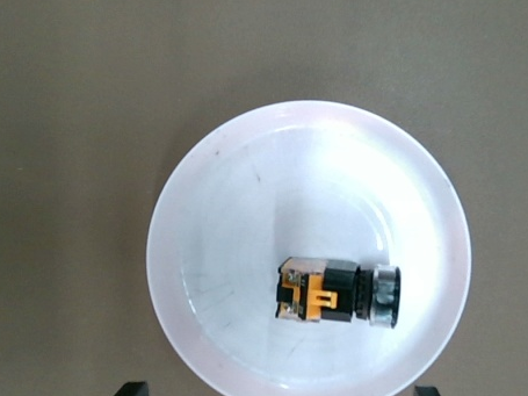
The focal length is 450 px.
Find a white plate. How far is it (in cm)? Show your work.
Location: (320, 179)
Endpoints: (147, 259), (470, 259)
Size in the image = 470 - 147 = 323 px
Actual size ~ 18.3 cm
Distance = focal length * actual size / size in the image = 450 * 18.3 / 323 = 25.5 cm
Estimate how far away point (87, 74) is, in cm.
25.8
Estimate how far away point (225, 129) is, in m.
0.247
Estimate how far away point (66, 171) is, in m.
0.266
